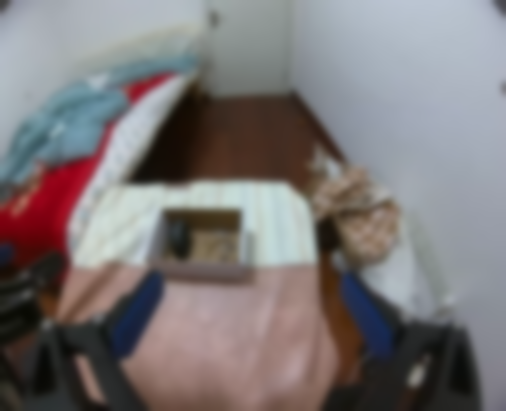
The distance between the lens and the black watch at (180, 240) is 388mm.
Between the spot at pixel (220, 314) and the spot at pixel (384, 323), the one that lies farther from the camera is the spot at pixel (220, 314).
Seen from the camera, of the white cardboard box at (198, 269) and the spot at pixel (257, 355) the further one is the white cardboard box at (198, 269).
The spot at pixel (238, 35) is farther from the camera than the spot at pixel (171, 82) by 406mm.
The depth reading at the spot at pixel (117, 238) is 433mm.
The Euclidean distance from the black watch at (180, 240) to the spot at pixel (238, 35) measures 2188mm.
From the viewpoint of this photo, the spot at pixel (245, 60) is 1877mm away.
